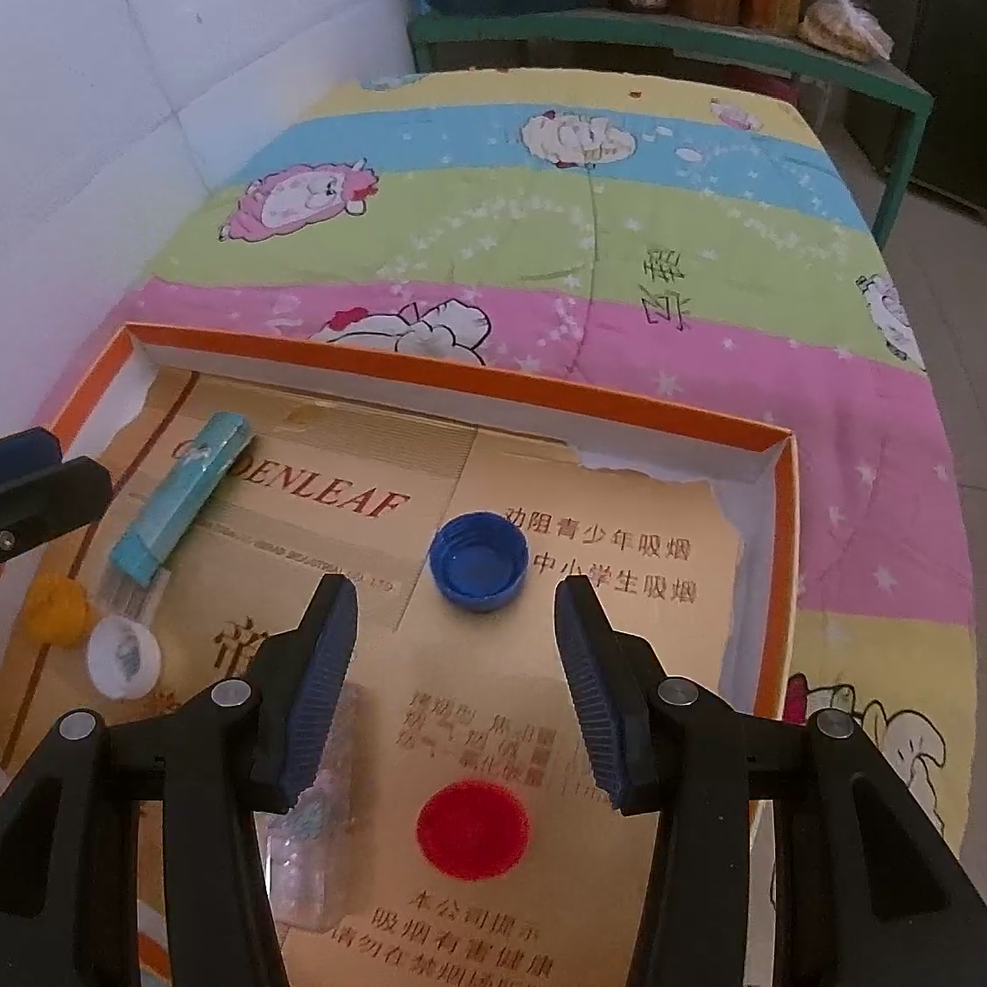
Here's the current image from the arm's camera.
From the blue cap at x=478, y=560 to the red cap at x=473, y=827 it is 8.3 cm.
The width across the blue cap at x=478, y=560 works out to 3.1 cm.
